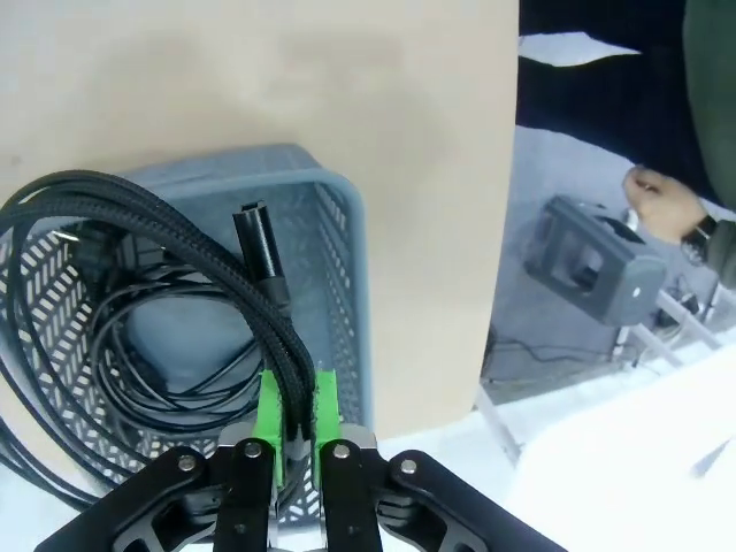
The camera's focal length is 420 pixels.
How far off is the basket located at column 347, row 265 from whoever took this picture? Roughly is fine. 22 centimetres
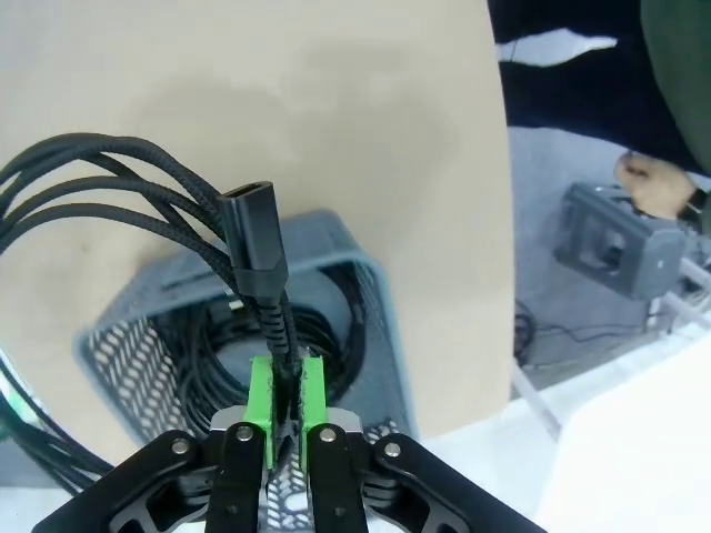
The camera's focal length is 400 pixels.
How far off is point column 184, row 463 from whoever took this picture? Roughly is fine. 9 centimetres
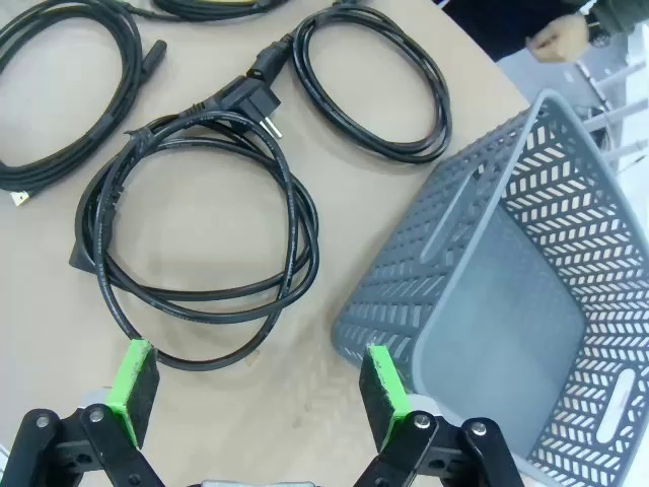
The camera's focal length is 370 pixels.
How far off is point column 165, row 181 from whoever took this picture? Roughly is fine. 24 centimetres
